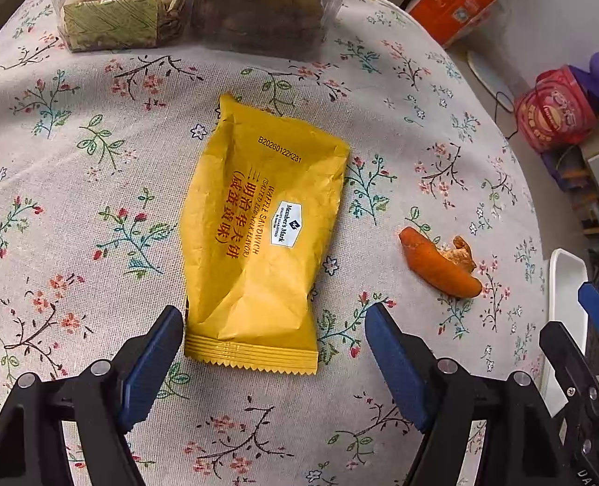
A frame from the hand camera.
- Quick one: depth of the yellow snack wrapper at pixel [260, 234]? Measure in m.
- 0.127m, roughly.
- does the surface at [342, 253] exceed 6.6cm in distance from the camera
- yes
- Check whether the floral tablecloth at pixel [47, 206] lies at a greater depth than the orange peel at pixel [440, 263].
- no
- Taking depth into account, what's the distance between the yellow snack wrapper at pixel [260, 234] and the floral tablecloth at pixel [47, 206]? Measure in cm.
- I get 11.4cm.
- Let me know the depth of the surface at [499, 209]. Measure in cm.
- 20.7cm.
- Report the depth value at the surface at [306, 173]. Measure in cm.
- It's roughly 14.2cm from the lens.
